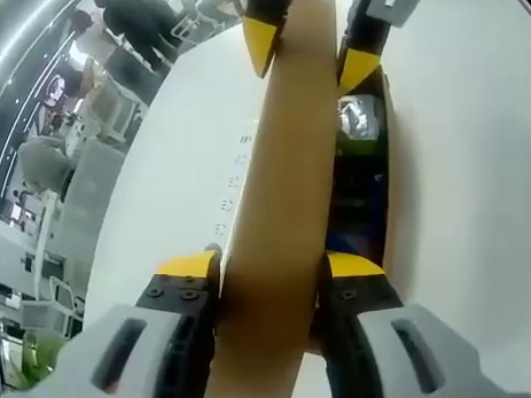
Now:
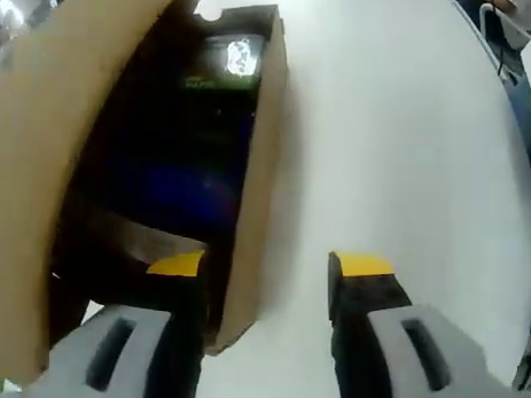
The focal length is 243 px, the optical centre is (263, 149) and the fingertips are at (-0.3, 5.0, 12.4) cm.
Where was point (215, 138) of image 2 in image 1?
[352, 202]
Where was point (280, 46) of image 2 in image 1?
[389, 101]
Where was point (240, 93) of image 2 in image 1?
[367, 158]
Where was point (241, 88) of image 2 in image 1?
[368, 153]
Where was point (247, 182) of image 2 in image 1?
[387, 237]
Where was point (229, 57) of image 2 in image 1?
[350, 123]
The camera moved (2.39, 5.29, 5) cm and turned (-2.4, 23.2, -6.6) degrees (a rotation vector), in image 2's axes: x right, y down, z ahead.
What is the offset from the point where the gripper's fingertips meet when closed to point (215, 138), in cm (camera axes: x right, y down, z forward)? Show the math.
Same point in image 1: (352, 202)
Lens distortion: too large to triangulate
Depth ≈ 18.1 cm
Right of the camera = (x - centre x) * depth / focal length = (215 - 263) * 18.1 / 243 = -3.6 cm
Down from the camera = (y - centre y) * depth / focal length = (138 - 149) * 18.1 / 243 = -0.8 cm
From the fingertips = (right, down, depth) - fingertips = (-3.6, -0.8, 18.1) - (-0.3, 5.0, 12.4) = (-3.3, -5.8, 5.7) cm
Between the fingers? no
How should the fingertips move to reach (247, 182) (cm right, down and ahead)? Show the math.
Same point in image 1: (387, 237)
Lens distortion: too large to triangulate
Depth ≈ 13.8 cm
Right of the camera = (x - centre x) * depth / focal length = (247 - 263) * 13.8 / 243 = -0.9 cm
Down from the camera = (y - centre y) * depth / focal length = (182 - 149) * 13.8 / 243 = 1.9 cm
From the fingertips = (right, down, depth) - fingertips = (-0.9, 1.9, 13.8) - (-0.3, 5.0, 12.4) = (-0.6, -3.1, 1.4) cm
Between the fingers? no
